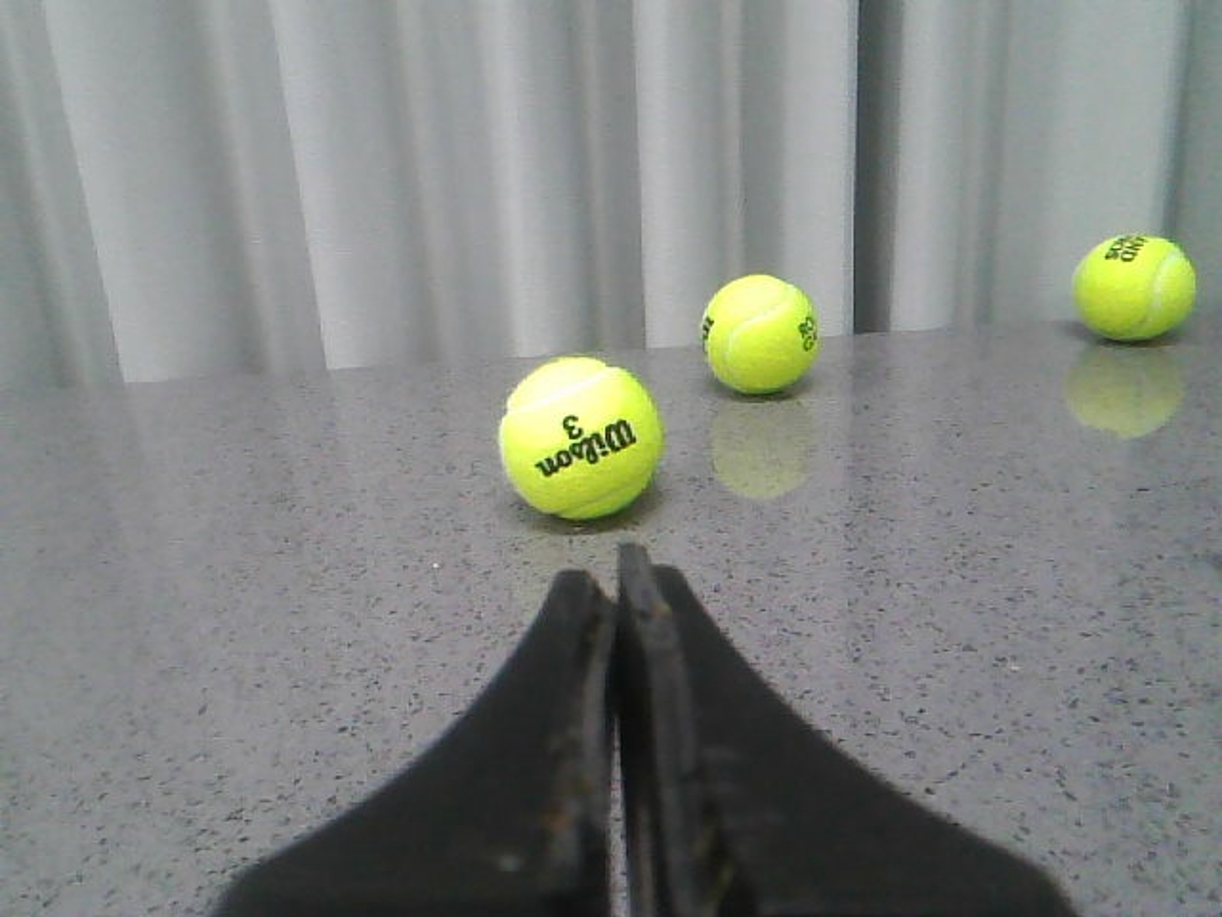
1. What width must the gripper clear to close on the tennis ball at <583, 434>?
Around 0.064m across.
